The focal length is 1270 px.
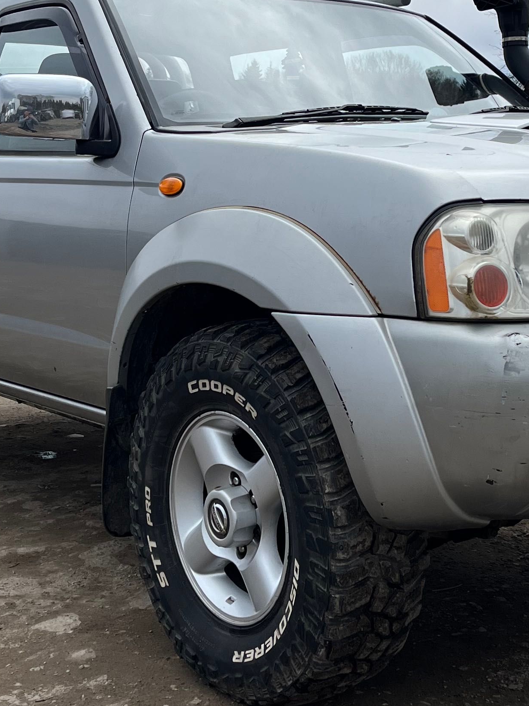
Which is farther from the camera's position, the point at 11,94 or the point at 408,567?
the point at 11,94

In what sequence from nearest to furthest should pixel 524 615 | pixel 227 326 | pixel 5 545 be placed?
1. pixel 227 326
2. pixel 524 615
3. pixel 5 545

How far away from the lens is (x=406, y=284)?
251 centimetres

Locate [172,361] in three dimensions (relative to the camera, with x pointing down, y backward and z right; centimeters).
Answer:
(2, -307, -22)

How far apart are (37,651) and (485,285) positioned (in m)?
1.69

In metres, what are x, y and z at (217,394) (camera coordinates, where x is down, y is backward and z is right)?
(0.09, -2.94, -0.11)

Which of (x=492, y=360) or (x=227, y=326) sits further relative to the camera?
(x=227, y=326)

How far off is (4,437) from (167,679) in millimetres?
3440

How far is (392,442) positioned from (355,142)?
0.74 metres

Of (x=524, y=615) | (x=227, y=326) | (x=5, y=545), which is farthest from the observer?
(x=5, y=545)

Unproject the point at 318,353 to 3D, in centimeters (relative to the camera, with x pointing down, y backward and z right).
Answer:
(0, -263, 11)

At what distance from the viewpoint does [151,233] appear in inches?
128

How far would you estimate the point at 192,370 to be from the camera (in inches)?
118

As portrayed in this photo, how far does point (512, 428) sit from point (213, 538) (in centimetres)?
92

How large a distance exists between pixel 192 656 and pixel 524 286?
1.24 metres

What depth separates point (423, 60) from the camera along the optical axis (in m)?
4.04

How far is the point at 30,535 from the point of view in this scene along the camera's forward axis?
4.57 metres

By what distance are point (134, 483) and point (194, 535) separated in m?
0.23

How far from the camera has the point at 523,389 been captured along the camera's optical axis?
2.40 m

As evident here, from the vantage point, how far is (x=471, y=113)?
3.71m

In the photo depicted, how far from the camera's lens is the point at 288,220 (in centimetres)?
278

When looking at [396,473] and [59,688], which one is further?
[59,688]

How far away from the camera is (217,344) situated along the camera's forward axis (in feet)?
9.59
